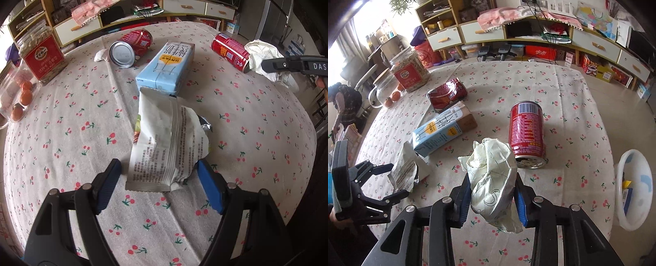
| the torn white snack wrapper at (164, 147) to the cherry-print tablecloth at (61, 127) straight line | 15cm |
| depth at the torn white snack wrapper at (164, 147) | 10cm |
| the blue milk carton at (166, 67) camera depth | 13cm |
| the cherry-print tablecloth at (61, 127) depth | 14cm |
| the spot at pixel (192, 134) depth (from camera) | 11cm |
| viewer distance to the spot at pixel (134, 223) | 9cm |
| closer one (the spot at pixel (244, 37), the spot at pixel (103, 222)) | The spot at pixel (103, 222) |
| the spot at pixel (205, 111) depth from viewpoint | 15cm |
